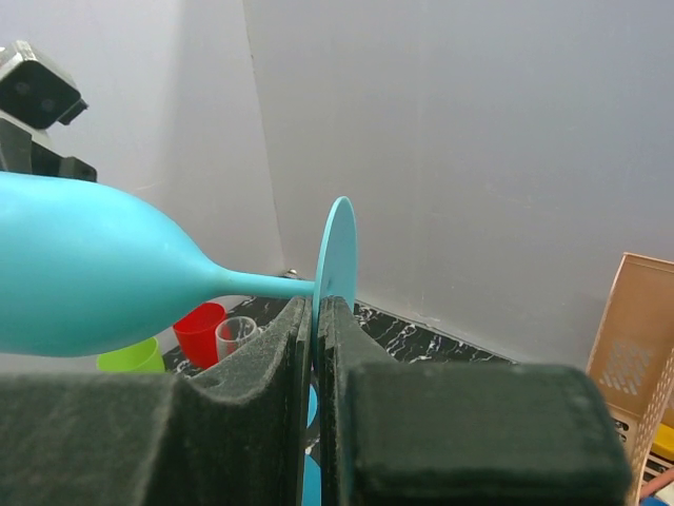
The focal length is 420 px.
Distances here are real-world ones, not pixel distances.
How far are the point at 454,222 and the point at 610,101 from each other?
293 mm

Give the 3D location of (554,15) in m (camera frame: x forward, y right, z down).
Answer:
(0.536, 0.284, -0.316)

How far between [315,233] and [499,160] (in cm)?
45.8

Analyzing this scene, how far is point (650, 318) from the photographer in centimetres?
53.6

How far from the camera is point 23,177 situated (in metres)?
0.163

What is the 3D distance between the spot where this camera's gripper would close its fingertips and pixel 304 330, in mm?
35

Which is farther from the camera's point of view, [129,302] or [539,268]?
[539,268]

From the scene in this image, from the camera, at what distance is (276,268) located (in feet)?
3.543

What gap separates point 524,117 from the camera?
60.5cm

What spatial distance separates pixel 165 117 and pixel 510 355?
766mm

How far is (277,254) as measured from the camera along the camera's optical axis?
1.070 m

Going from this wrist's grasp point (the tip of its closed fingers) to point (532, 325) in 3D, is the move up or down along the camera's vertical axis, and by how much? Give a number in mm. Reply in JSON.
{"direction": "down", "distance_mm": 104}

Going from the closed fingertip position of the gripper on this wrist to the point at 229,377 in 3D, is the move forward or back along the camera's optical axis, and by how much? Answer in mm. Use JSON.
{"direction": "back", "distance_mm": 76}

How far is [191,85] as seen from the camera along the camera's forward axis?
2.520ft

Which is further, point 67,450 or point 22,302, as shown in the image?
point 22,302

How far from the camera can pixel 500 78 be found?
60.4cm

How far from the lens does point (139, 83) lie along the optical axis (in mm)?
695

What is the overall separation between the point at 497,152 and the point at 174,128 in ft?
1.877

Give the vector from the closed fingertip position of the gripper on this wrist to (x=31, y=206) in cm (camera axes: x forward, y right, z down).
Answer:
(0.2, -10.6, -3.6)

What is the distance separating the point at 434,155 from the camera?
716 millimetres

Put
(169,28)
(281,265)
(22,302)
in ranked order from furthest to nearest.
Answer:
(281,265)
(169,28)
(22,302)

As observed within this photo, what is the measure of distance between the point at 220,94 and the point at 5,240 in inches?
29.87

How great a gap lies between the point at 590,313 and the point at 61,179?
72.4 cm

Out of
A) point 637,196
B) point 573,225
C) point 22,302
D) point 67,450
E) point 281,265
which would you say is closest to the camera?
point 67,450

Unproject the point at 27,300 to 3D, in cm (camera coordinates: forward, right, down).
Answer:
(14.6, -11.1, 1.6)

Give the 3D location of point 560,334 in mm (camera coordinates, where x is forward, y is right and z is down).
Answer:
(704, 382, 133)
